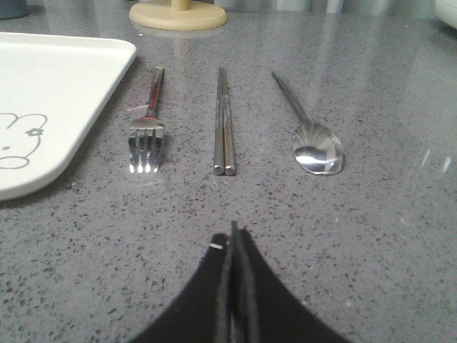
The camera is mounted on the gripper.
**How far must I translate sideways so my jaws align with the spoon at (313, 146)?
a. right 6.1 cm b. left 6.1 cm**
a.

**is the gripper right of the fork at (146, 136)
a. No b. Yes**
b.

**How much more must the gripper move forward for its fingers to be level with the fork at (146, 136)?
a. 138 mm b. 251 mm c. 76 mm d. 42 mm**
a.

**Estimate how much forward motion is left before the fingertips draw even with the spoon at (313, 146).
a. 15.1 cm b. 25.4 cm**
a.

